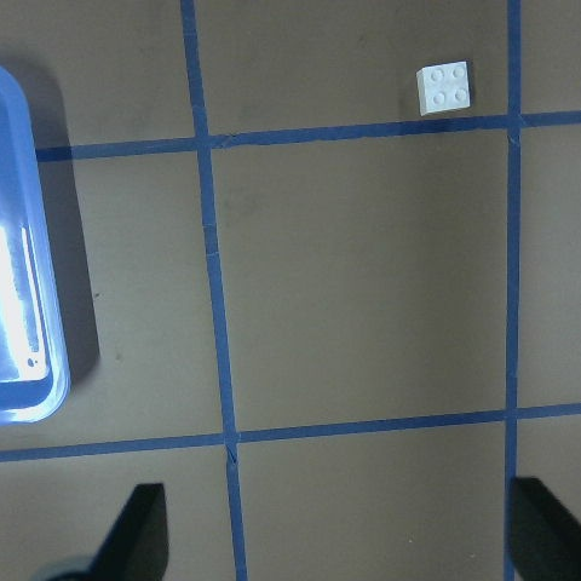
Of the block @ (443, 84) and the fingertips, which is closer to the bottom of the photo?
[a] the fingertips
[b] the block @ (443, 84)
[a] the fingertips
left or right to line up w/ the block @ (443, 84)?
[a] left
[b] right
[b] right
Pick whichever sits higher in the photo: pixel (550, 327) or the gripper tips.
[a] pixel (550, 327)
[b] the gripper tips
[a] pixel (550, 327)
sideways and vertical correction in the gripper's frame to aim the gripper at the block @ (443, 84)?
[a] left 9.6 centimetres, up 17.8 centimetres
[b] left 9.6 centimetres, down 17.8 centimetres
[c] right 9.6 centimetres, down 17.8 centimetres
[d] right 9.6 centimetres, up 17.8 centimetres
[d] right 9.6 centimetres, up 17.8 centimetres
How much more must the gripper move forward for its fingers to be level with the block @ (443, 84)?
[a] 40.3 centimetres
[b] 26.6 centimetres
[b] 26.6 centimetres
